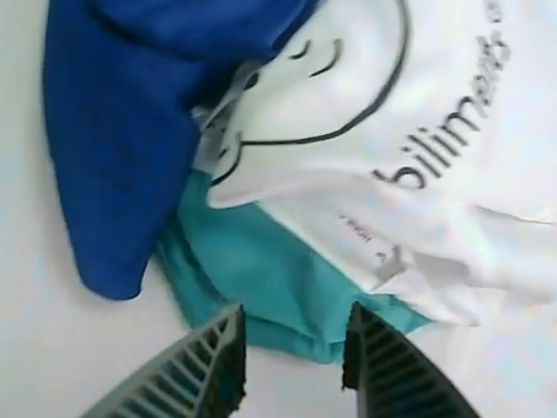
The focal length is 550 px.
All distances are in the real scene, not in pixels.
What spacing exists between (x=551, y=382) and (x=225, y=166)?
0.19m

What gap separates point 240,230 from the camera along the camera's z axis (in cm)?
27.1

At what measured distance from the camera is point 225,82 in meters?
0.27

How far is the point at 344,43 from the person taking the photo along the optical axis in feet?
0.72

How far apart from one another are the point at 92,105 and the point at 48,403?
18.7 centimetres

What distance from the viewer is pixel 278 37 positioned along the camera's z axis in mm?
226

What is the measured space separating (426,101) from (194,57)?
106 mm

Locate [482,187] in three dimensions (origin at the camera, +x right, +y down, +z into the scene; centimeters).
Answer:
(7.8, -0.8, 21.2)

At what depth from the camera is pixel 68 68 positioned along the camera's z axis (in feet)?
0.91

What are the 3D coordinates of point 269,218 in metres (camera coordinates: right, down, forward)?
(-0.004, 0.004, 0.256)

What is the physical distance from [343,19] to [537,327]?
6.72 inches

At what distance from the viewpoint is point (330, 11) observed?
8.86 inches

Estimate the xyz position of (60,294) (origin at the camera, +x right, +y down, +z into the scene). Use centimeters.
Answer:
(-13.2, 5.2, 33.5)

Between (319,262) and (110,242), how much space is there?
10.5 cm

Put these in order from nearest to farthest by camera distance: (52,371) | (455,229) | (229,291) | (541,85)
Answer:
(455,229) → (541,85) → (229,291) → (52,371)

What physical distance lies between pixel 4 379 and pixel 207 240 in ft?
0.57

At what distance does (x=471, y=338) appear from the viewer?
0.27m

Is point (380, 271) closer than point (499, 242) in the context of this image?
No

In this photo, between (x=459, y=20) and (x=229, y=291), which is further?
(x=229, y=291)

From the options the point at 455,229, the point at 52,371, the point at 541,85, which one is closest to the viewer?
the point at 455,229

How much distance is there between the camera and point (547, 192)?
232mm

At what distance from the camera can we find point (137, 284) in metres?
0.29
